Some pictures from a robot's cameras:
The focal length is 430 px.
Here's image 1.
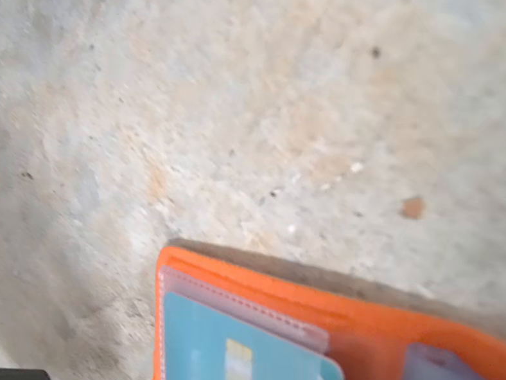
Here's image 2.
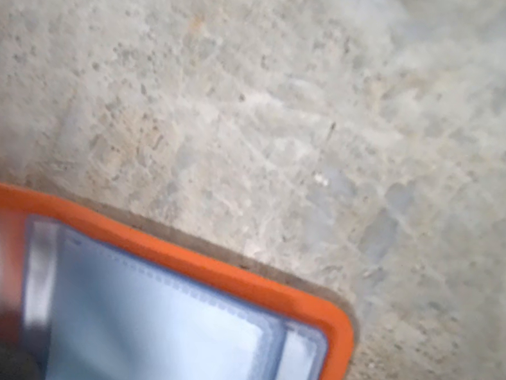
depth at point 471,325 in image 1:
7.0 centimeters
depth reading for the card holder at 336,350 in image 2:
8.3 centimeters
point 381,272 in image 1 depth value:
7.9 centimeters
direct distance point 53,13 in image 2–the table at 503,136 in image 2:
9.3 centimeters
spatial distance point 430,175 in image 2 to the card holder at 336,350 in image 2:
3.5 centimeters
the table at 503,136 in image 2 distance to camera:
7.6 centimeters
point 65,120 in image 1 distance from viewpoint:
14.6 centimeters
